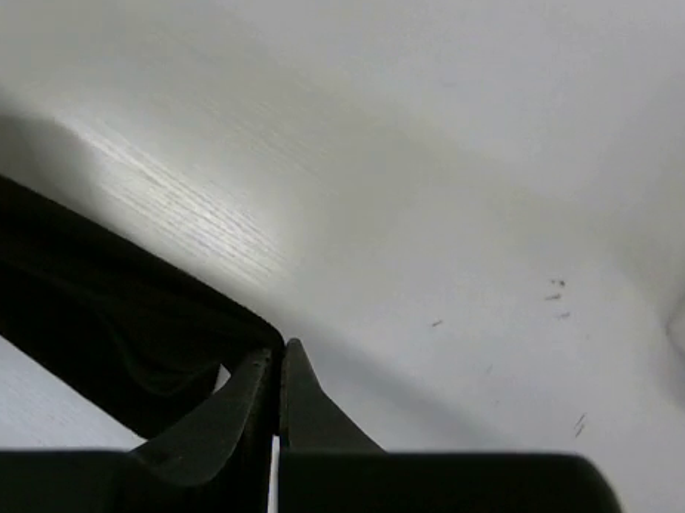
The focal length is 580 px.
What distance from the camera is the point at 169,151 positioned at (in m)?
0.41

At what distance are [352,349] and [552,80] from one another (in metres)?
0.23

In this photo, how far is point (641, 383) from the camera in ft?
1.32

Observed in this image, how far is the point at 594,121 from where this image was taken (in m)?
0.41

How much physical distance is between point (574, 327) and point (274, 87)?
0.27 meters

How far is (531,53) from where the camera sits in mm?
417

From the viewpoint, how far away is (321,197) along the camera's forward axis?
0.41 m

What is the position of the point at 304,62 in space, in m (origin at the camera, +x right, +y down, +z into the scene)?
(-0.028, -0.136, 0.412)

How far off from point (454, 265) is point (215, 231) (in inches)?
6.59

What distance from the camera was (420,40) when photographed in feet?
1.36

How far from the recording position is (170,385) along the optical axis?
26.8 cm

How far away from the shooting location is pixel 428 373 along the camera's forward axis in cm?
39.9

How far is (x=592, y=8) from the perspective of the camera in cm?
42.0

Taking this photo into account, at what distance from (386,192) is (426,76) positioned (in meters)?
0.09

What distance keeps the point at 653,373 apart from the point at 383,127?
249 millimetres

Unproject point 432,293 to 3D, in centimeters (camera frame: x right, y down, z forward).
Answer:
(6.1, 2.6, 40.3)

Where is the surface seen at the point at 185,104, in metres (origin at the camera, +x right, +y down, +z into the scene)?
(-0.111, -0.108, 0.408)

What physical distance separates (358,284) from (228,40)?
0.20 metres
